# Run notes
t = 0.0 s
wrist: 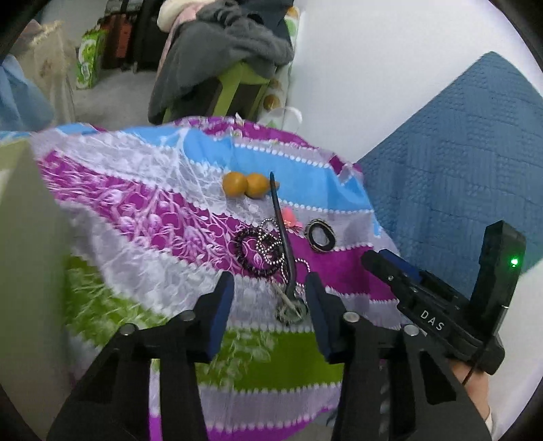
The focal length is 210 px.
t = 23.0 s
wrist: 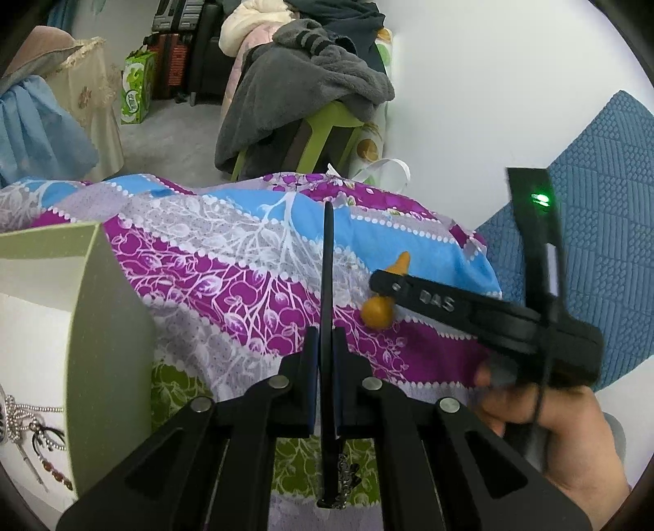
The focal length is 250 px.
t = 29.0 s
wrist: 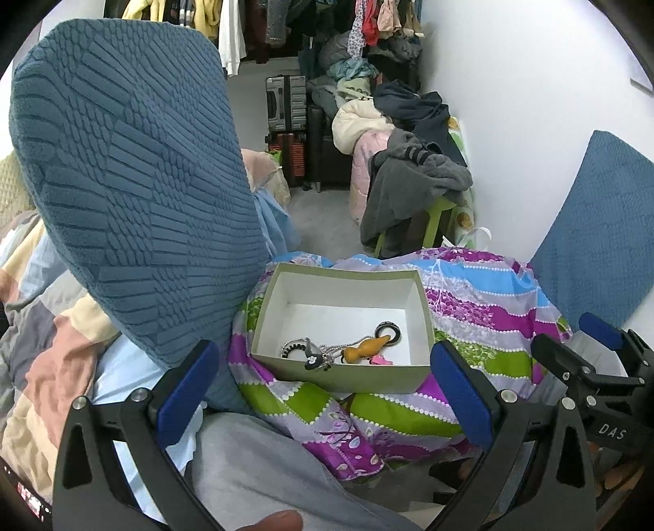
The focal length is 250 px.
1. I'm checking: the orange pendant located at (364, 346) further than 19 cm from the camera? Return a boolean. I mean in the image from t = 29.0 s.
True
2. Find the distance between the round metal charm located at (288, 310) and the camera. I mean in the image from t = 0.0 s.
Along the camera's viewing axis, the round metal charm located at (288, 310) is 19.2 cm out.
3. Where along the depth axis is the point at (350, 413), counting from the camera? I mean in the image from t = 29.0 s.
The camera is separated from the point at (350, 413) by 33.1 cm.
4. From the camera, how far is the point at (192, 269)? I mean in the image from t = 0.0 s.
From where the picture was taken, the point at (192, 269) is about 17.2 cm away.
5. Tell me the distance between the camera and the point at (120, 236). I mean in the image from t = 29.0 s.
The photo places the point at (120, 236) at a depth of 14.0 cm.
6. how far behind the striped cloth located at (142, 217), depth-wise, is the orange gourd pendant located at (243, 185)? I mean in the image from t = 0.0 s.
Taking the striped cloth located at (142, 217) as the reference, the orange gourd pendant located at (243, 185) is farther away by 4.7 cm.
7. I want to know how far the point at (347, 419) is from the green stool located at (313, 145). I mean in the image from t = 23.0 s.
The point at (347, 419) and the green stool located at (313, 145) sit about 59.3 cm from each other.
